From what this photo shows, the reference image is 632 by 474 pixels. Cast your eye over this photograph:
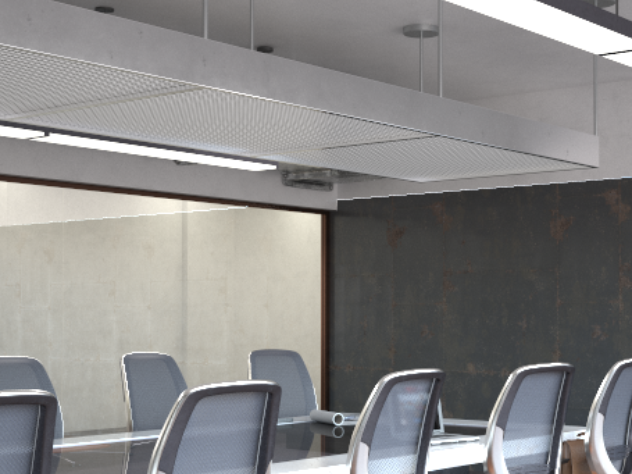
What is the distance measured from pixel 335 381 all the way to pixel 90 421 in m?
2.89

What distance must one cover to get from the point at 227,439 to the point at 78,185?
6.21 m

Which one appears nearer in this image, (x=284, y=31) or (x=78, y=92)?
(x=78, y=92)

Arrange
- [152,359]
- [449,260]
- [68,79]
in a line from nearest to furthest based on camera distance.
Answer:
[68,79] < [152,359] < [449,260]

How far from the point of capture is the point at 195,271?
10.9m

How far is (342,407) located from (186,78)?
7437 millimetres

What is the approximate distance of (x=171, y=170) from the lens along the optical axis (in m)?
10.6

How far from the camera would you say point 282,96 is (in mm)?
5378

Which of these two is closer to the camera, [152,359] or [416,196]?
[152,359]

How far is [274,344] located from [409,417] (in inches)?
263

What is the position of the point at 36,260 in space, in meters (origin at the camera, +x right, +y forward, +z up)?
(-2.14, 9.67, -0.19)

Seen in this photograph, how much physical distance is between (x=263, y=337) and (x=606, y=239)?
3.32 m

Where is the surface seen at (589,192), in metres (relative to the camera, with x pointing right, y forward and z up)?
(2.32, 10.31, 0.38)

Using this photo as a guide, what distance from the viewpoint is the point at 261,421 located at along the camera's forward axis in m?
4.13

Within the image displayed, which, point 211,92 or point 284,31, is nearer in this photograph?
point 211,92

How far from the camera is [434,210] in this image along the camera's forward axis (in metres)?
11.4

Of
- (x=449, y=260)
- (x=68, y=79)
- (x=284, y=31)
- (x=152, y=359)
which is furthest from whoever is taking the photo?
(x=449, y=260)

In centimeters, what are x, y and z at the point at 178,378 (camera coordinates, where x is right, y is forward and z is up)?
(-82, 743, -85)

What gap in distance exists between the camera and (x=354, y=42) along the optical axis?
893 centimetres

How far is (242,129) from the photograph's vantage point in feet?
20.6

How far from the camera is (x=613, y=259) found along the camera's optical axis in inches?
399

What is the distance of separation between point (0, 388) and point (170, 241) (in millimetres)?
4268

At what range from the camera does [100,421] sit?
10048 mm
